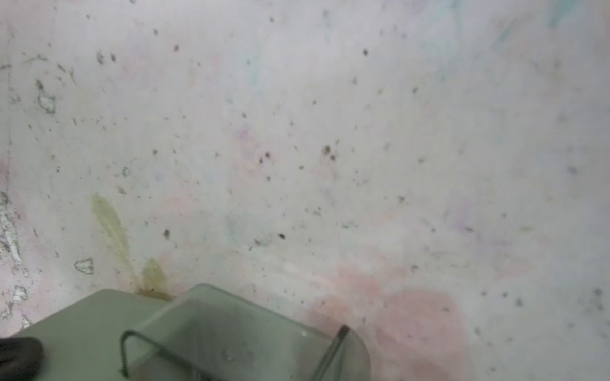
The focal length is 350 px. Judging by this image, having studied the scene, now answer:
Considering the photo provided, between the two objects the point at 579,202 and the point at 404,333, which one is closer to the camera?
the point at 579,202

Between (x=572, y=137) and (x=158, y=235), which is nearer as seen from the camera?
(x=572, y=137)

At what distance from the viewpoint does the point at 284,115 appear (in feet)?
0.299

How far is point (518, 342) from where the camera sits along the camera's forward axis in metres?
0.072

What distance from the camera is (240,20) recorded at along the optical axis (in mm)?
93

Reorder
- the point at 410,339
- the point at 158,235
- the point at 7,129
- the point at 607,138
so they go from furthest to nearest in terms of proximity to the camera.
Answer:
the point at 7,129 > the point at 158,235 > the point at 410,339 > the point at 607,138

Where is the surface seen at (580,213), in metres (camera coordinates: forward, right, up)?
(0.064, 0.052, -0.004)

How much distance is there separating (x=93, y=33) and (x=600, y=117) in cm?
13.9

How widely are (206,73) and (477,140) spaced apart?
0.072m

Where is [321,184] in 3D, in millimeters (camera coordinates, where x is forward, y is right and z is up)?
(89, 4, 1)

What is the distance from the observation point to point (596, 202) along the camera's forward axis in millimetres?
62

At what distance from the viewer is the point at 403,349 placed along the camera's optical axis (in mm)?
85

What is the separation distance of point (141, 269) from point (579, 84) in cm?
13.8

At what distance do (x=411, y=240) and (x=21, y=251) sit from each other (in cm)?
19.2

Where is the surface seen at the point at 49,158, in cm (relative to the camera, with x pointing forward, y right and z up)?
(14.7, -10.4, 1.1)

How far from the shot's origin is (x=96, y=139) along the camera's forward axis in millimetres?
130

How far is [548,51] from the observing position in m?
0.063

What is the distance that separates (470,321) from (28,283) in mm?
207

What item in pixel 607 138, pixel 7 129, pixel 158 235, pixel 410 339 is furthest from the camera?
pixel 7 129

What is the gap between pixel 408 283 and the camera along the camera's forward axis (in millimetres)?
82

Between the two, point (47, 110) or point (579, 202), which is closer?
point (579, 202)

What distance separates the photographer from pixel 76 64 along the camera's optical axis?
0.419 feet

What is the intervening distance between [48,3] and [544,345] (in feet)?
0.577
